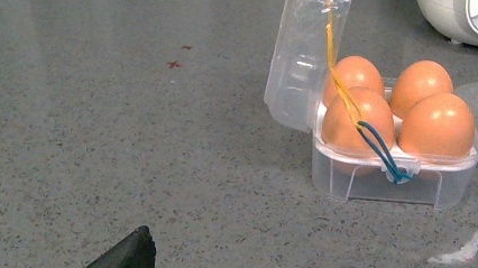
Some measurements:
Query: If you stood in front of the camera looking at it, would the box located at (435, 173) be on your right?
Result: no
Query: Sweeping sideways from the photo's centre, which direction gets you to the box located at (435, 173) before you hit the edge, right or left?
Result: right
